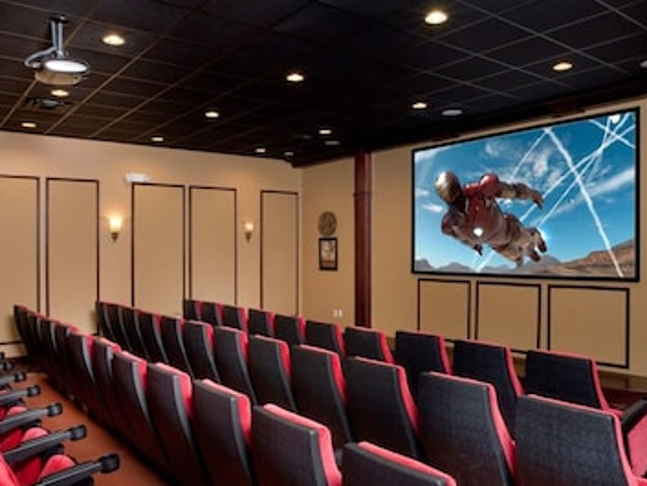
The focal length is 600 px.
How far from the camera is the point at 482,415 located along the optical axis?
2.83 m

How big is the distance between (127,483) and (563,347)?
5441mm

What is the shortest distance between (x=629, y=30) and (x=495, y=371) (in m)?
3.06

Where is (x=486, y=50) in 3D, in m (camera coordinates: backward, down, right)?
(-5.49, -1.70, 1.44)

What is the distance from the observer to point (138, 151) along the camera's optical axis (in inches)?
378

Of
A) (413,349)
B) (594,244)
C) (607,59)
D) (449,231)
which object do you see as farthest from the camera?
(449,231)

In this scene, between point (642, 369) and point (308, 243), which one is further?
point (308, 243)

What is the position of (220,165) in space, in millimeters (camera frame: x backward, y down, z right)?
(-10457, -1332, -1799)

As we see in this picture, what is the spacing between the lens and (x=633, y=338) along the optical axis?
22.2 ft

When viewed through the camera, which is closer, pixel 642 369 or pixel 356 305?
pixel 642 369

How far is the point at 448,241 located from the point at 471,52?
360 cm

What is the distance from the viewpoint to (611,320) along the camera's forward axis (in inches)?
274

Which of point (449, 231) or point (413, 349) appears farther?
point (449, 231)

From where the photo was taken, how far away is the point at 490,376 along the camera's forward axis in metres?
4.21

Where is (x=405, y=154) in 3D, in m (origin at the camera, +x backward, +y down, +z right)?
(-9.42, -1.35, 1.25)

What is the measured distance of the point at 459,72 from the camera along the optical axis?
241 inches

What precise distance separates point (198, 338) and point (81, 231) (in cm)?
476

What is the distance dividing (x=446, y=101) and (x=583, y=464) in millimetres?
5527

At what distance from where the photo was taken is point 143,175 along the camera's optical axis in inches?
378

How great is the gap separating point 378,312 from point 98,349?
6085mm

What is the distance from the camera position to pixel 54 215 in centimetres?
877

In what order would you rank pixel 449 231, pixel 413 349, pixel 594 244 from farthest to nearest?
1. pixel 449 231
2. pixel 594 244
3. pixel 413 349

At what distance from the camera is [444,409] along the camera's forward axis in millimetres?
2986
